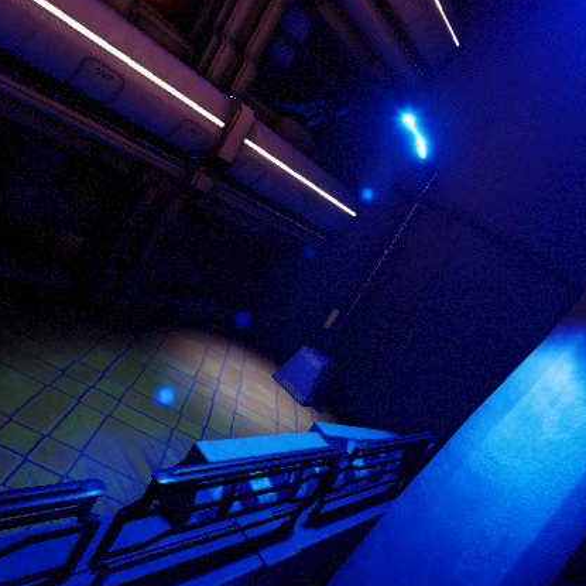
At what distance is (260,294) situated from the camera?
41.1ft

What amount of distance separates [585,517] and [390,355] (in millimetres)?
5875

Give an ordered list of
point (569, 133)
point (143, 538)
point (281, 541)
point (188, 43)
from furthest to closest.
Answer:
point (569, 133)
point (188, 43)
point (281, 541)
point (143, 538)

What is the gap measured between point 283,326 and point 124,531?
8.10 metres

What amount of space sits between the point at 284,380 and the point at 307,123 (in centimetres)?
607

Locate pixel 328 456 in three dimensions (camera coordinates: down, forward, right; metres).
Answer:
(1.74, 4.88, 0.37)

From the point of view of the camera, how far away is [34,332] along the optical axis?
6855 millimetres

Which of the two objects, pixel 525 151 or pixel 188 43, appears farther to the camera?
pixel 525 151

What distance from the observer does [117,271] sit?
8.84 metres

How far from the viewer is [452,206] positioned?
33.6ft

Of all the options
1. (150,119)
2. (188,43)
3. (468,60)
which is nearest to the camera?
(150,119)

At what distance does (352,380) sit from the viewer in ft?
35.7

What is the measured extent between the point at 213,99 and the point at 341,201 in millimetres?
4404

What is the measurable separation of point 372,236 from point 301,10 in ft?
17.1

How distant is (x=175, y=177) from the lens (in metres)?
8.08

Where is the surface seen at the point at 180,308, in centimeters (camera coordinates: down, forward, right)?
(35, 1061, -268)

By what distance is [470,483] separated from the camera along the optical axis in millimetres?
5054

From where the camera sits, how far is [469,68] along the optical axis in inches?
419

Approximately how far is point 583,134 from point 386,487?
324 inches

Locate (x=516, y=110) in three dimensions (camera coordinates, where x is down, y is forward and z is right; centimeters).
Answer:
(-396, 983, 482)

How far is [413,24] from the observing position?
32.0ft

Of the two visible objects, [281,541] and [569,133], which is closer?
[281,541]

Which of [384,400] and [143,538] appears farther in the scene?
[384,400]
